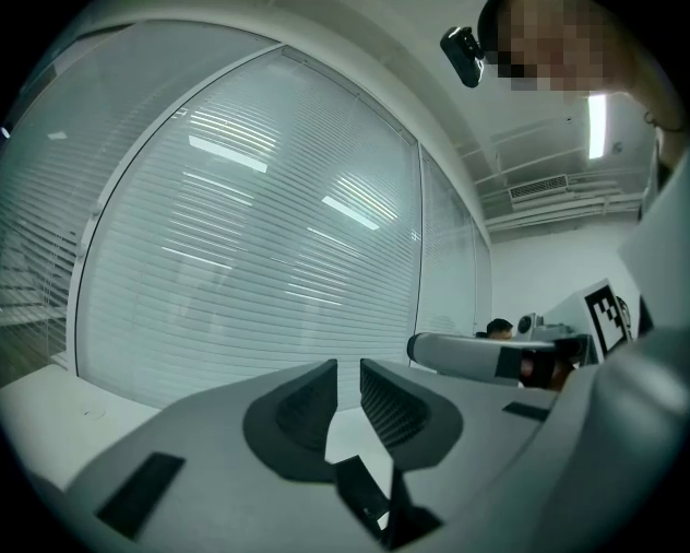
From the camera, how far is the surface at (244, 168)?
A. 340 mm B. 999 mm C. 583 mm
A. 340 mm
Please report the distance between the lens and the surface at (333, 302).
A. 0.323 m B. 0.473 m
B. 0.473 m
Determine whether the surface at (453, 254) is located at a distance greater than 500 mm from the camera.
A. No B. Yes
B. Yes
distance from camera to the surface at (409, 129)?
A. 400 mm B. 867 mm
B. 867 mm
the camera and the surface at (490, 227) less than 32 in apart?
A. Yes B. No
B. No
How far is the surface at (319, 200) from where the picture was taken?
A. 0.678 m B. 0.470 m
B. 0.470 m
